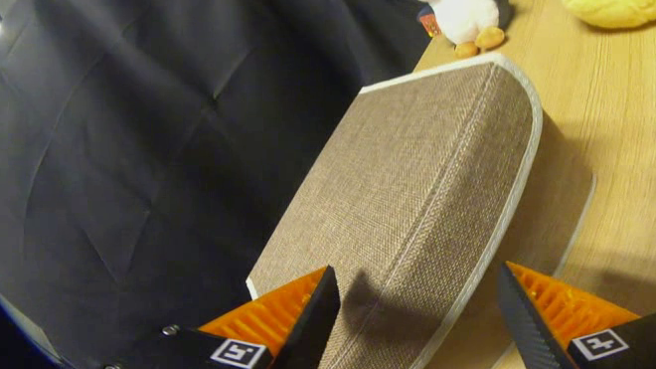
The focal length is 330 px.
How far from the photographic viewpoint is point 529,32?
1.236 feet

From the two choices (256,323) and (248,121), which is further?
(248,121)

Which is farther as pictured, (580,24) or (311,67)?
(311,67)

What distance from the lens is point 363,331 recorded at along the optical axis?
0.140 m

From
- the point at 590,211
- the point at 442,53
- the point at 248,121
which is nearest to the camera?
the point at 590,211

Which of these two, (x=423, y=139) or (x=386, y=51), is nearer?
(x=423, y=139)

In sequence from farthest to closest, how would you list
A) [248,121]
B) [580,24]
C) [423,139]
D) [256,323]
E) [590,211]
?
[248,121], [580,24], [590,211], [423,139], [256,323]

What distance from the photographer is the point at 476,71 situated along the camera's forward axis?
0.516ft

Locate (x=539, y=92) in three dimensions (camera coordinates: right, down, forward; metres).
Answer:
(0.255, -0.126, 0.322)

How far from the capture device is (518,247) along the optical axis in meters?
0.179

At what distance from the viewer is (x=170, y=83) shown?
0.763m

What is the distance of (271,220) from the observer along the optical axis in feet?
2.879

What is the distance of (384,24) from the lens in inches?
32.86

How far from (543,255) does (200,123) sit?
2.667 feet

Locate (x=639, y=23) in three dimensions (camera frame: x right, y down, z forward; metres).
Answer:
(0.334, -0.198, 0.190)

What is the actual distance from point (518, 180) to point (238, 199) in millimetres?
780

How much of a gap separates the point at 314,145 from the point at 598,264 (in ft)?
2.489

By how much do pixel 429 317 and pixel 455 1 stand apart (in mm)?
499

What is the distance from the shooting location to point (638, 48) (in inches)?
7.87

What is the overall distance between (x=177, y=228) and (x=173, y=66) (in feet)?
1.578

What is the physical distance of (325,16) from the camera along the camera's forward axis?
811 mm

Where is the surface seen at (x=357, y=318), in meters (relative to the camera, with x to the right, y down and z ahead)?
(0.010, 0.075, 0.147)

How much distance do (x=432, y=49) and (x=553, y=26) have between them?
11.94 inches
